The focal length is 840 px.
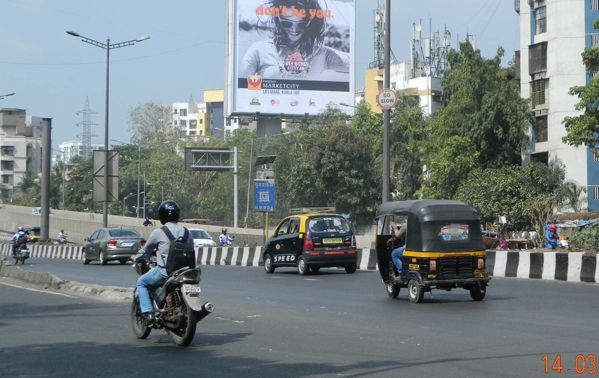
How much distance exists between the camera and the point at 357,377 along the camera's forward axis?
24.0 feet

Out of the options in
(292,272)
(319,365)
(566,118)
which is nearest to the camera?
(319,365)

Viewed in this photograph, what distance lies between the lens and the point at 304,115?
68.8m

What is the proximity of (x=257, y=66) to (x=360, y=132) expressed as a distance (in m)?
9.81

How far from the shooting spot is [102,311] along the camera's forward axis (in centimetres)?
1295

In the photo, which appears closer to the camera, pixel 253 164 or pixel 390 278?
pixel 390 278

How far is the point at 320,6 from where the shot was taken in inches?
2660

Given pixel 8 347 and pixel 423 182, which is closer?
pixel 8 347

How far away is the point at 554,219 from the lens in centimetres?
4502

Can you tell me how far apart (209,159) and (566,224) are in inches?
1062

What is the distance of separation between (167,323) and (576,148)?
4129cm

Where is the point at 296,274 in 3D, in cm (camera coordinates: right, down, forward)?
(-7, 245, 2401)

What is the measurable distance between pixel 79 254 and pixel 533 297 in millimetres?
37537

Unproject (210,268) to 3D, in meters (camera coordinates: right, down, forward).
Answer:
(-3.09, 2.76, 29.27)

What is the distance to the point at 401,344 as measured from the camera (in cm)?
927

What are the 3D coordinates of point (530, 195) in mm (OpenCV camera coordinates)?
(12671, 357, 45712)

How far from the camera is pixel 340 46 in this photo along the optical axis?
67.9 m

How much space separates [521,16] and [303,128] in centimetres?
2593

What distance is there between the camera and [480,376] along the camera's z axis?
7285 mm

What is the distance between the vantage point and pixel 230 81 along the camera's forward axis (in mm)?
66971

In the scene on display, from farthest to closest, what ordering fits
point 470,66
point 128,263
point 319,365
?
point 470,66 → point 128,263 → point 319,365

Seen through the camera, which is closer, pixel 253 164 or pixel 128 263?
pixel 128 263

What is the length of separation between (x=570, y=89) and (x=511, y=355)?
3870 centimetres
